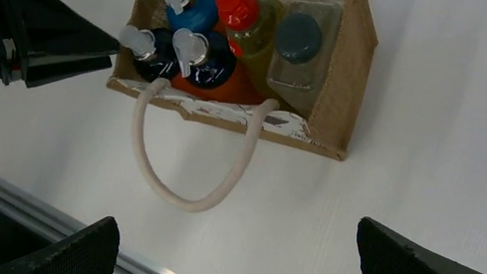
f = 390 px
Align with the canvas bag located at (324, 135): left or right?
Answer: right
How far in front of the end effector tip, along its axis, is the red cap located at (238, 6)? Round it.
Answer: 19 cm
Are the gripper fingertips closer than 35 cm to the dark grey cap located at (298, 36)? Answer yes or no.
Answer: yes
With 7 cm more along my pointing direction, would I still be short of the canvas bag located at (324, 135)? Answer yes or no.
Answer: yes
